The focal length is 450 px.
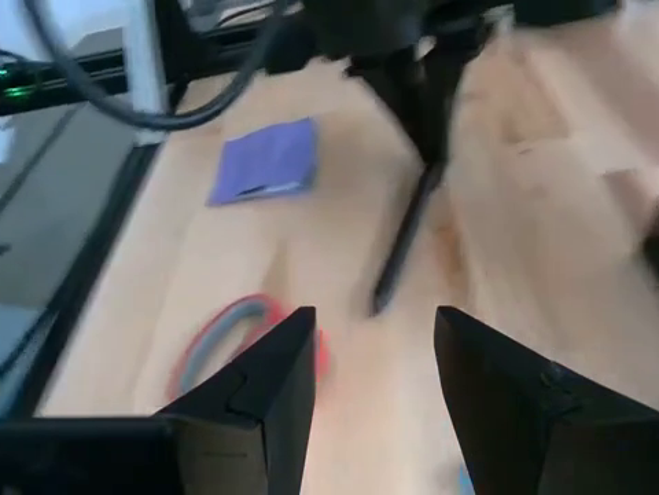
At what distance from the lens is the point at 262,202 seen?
307 mm

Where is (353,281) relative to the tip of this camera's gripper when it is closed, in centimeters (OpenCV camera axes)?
(0.1, 0.0, 13.7)

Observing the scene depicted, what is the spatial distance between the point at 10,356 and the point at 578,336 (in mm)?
299

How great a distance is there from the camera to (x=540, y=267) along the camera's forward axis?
0.746 ft

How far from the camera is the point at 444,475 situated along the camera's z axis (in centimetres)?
17.4

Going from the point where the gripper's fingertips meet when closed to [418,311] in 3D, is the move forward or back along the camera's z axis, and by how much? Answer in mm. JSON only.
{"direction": "forward", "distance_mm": 116}

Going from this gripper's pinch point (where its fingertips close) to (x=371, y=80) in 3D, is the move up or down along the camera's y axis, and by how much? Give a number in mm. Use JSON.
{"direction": "up", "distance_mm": 109}

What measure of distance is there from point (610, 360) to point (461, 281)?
0.07 metres

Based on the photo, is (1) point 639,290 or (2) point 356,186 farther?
(2) point 356,186

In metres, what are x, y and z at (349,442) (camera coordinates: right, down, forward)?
(0.009, 0.083, 0.190)

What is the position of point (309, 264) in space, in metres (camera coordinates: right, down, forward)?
(-0.011, 0.010, 0.261)

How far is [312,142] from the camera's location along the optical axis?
331mm

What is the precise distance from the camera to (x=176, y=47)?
16.96 inches

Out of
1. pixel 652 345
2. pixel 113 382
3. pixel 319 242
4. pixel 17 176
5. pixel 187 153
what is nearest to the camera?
pixel 652 345

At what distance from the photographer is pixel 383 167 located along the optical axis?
1.002 ft

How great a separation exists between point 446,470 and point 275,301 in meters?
0.12

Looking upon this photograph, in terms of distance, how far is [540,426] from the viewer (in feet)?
0.20

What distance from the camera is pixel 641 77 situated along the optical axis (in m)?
0.31

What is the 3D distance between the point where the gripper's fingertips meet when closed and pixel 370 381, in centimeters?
10.7

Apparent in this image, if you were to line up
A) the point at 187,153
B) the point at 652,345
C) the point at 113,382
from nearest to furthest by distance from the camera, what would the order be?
the point at 652,345 < the point at 113,382 < the point at 187,153

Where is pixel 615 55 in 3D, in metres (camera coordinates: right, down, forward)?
(0.223, -0.149, 0.337)

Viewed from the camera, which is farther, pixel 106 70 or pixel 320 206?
pixel 106 70

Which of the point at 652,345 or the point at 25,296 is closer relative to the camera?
the point at 652,345

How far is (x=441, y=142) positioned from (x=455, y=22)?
0.219ft

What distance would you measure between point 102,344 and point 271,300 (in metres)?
0.10

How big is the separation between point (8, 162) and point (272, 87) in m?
2.36

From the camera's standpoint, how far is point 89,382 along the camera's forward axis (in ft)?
0.78
